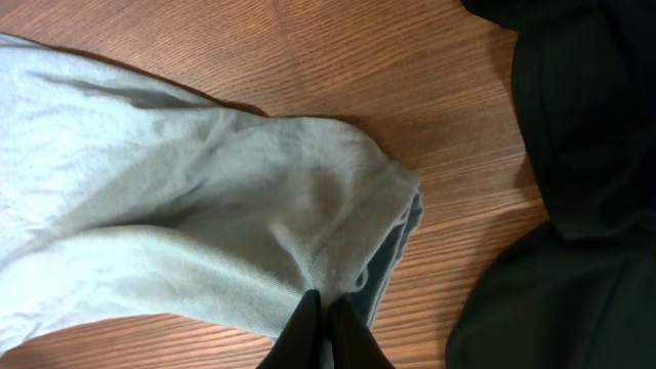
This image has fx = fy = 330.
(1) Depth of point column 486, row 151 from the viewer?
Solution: About 22.7 centimetres.
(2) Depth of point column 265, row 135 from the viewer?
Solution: About 25.0 centimetres.
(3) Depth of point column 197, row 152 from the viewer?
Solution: About 26.7 centimetres.
